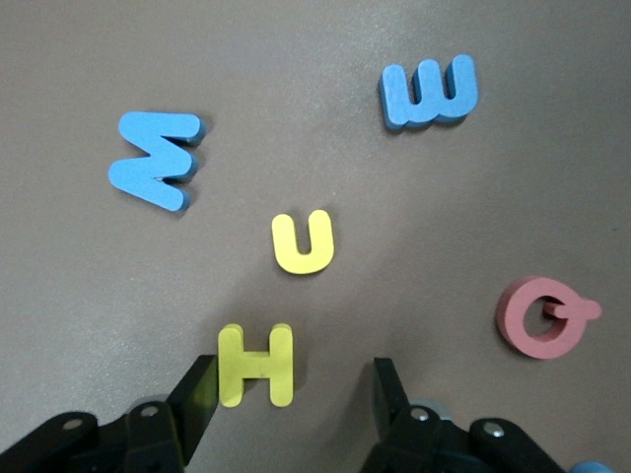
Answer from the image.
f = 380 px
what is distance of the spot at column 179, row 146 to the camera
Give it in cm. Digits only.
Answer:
15.7
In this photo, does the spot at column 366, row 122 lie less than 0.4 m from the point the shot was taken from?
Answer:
Yes
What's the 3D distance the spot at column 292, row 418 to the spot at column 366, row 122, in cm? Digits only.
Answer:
12.7
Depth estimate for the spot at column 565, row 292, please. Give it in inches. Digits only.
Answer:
6.0
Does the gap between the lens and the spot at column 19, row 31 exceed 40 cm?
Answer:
No
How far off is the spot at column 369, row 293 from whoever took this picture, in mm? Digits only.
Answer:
159
